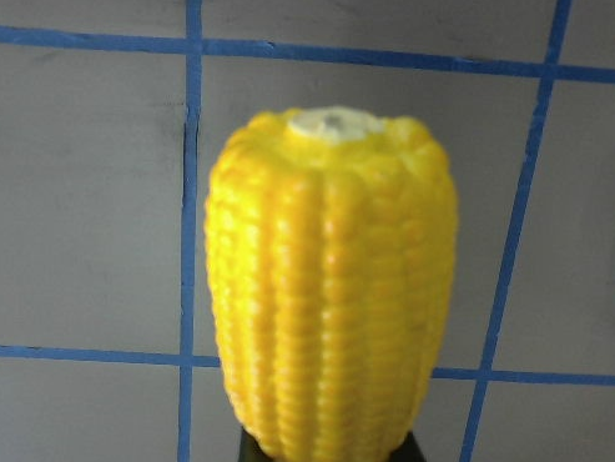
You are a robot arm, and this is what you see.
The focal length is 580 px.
Q1. From this vantage point, how far off is the spot at pixel (x=296, y=130)? I need it in millimetres. Tell me briefly.
A1. About 114 mm from the camera.

Q2. Compared to the spot at pixel (x=306, y=347), how much farther from the lens is the spot at pixel (x=467, y=9)? I need it in millimetres. Tell me briefly.
A2. Around 267 mm deeper.

Q3. What depth does the camera see the spot at pixel (x=307, y=122) at? I need it in millimetres. Tell me briefly.
A3. I'd say 115 mm.

Q4. Need to know the nearer one: the spot at pixel (x=139, y=383) or the spot at pixel (x=426, y=65). Tell me briefly.
A4. The spot at pixel (x=426, y=65), it seems.

Q5. Give me the range from the camera to the spot at pixel (x=439, y=455). I need it in millimetres. Tell me briefly.
A5. Roughly 499 mm from the viewpoint.

